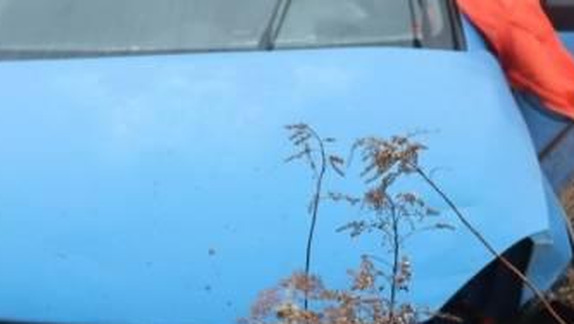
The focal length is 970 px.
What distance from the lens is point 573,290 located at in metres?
2.71

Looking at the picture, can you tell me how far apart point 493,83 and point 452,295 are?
2.85ft

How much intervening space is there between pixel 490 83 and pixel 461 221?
0.70 metres

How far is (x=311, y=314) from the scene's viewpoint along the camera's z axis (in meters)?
1.38

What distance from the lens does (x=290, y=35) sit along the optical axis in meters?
2.67

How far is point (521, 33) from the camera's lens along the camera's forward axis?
9.13 ft

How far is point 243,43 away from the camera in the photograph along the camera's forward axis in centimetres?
263

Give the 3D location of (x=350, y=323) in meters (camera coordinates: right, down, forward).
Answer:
(0.09, 0.23, 1.40)

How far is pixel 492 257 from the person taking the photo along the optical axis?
182 cm

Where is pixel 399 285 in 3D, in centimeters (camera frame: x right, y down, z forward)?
(18, 21, 164)

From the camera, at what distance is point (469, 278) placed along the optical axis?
179cm

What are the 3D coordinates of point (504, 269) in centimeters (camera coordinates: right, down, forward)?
(42, 21, 194)

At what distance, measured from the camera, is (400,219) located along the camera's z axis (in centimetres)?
188

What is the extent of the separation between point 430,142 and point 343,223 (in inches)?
14.6

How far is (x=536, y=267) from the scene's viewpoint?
6.41 feet
